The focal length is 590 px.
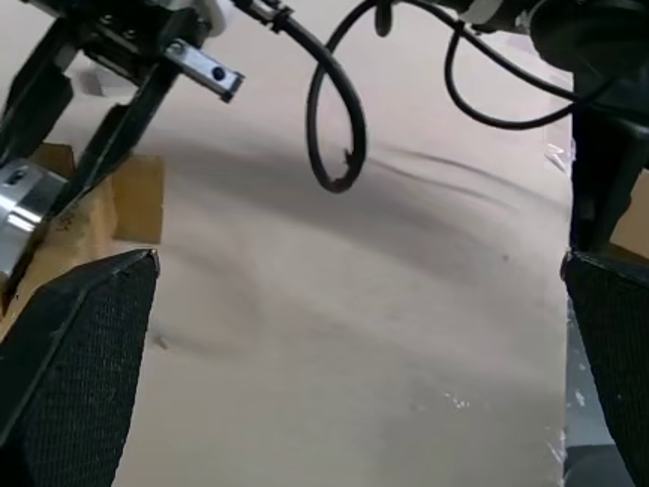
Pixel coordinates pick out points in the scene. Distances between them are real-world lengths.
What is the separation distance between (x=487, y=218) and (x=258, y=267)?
0.501 feet

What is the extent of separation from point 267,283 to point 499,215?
164 millimetres

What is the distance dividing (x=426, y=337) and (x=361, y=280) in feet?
0.144

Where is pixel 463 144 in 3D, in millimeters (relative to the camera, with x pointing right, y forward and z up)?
(101, 434, 72)

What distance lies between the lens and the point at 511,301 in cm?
31.5

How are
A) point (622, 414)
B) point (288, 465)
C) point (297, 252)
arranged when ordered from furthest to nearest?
point (297, 252) → point (288, 465) → point (622, 414)

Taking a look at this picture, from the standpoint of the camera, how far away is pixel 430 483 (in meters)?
0.228

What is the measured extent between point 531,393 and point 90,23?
24.2cm

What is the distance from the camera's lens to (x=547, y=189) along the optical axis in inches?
16.04

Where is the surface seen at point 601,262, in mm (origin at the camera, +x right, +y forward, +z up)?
(44, 95, -3)

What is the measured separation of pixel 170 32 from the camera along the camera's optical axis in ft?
0.715

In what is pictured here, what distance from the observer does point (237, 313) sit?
27.4 cm

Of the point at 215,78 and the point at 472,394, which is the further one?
the point at 472,394

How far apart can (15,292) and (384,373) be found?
15.3cm

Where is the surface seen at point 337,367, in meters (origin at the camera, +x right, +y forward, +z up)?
(0.006, 0.261, -0.054)

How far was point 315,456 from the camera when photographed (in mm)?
227

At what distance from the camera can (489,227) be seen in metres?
0.362

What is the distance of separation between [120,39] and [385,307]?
17.0 centimetres

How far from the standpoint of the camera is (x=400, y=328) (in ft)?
0.937

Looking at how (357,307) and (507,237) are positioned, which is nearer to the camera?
(357,307)

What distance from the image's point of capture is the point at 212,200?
0.333 meters

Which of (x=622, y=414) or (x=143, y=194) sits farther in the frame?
(x=143, y=194)

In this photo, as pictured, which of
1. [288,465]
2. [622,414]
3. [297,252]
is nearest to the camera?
[622,414]
